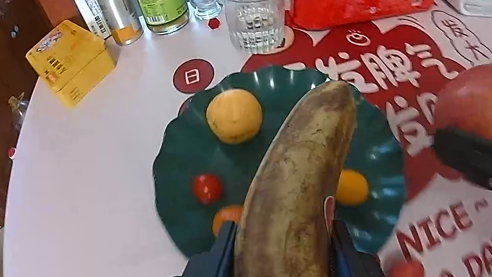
> With the yellow citrus as the reference, is the yellow box at x=69, y=61 to its left or right in the image?
left
> To get the yellow citrus over to the brown-spotted banana, would it have to move closer to the camera or farther from the camera?
closer
> Which side of the image would the yellow box at x=69, y=61 move toward on its way to the brown-spotted banana, the left or the right?
right
> Does the yellow citrus measure narrower than 30 millimetres? True or false?
false
> Is the brown-spotted banana positioned on the right or on the left of the small red tomato at x=206, y=188, as seen in the image?
right
